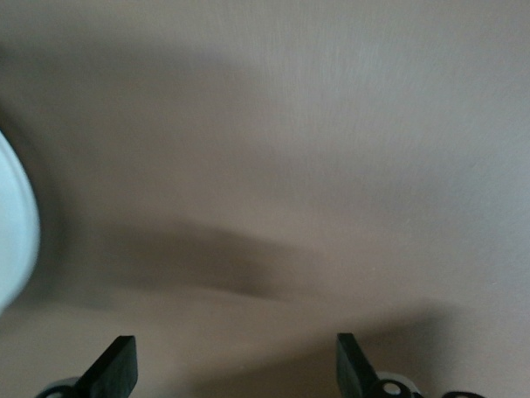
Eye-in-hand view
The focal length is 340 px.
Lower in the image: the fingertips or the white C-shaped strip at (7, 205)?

the fingertips

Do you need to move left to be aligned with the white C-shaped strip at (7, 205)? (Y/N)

Y

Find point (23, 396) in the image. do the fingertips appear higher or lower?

higher

